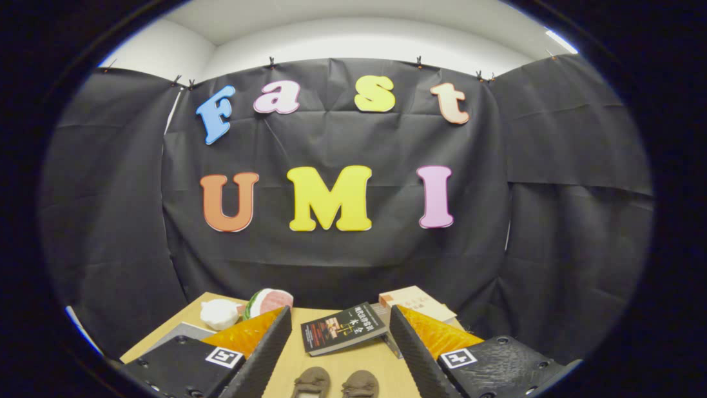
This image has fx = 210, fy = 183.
the spot at pixel x=468, y=180 camera depth: 90 centimeters
less depth (the spot at pixel x=238, y=330 vs the spot at pixel x=492, y=277): The spot at pixel x=238, y=330
distance between the spot at pixel x=468, y=180 and the spot at pixel x=258, y=223: 100 centimeters
lens-to-spot at pixel x=358, y=231 distance: 86 centimeters
depth of the spot at pixel x=327, y=131: 89 centimeters
